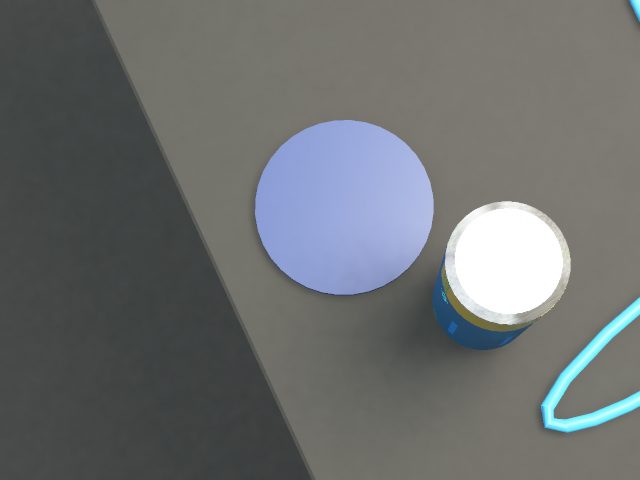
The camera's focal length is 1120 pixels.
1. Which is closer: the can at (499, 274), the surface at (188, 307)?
can at (499, 274)
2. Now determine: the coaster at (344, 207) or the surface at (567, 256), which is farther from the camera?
coaster at (344, 207)
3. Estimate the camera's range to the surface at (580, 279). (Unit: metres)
0.604
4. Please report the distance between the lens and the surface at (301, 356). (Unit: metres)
0.605
